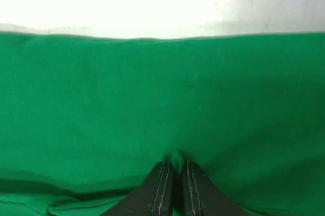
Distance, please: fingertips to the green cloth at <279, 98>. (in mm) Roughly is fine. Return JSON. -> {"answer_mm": 60}
